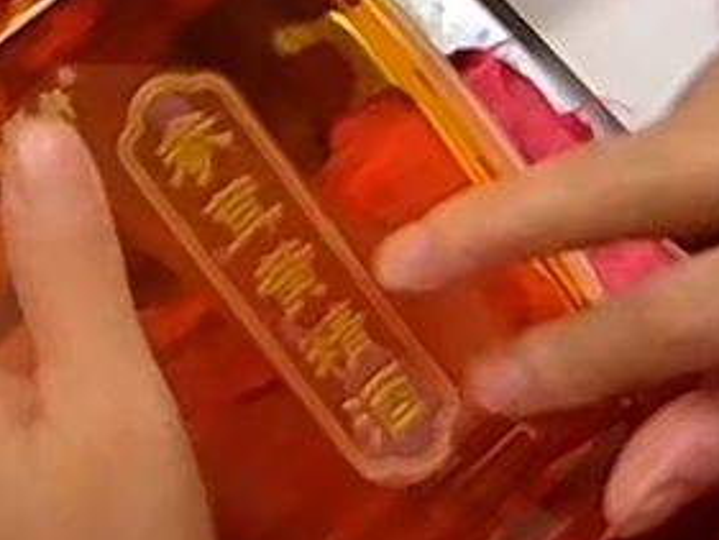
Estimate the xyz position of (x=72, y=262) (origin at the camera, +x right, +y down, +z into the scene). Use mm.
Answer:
(-50, -1, 265)

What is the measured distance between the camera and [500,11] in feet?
1.440

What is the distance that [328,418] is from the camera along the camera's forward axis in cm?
29.8

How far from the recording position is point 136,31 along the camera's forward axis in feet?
1.091

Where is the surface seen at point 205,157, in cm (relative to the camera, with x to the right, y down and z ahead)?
(-2.9, -2.1, 28.9)

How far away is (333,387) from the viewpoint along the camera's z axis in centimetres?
29.8

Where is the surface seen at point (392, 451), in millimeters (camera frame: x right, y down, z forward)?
(6, 35, 301)

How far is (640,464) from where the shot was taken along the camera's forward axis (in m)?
0.282

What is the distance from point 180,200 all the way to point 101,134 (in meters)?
0.019

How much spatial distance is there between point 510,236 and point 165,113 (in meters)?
0.068

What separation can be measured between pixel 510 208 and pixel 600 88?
162 mm

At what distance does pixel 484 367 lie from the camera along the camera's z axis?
30.3 centimetres

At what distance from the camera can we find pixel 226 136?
0.953 feet

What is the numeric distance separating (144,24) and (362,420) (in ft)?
0.332

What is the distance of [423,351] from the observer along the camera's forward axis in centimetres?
30.4

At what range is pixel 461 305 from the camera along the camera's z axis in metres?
0.305

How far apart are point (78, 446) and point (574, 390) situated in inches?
3.70
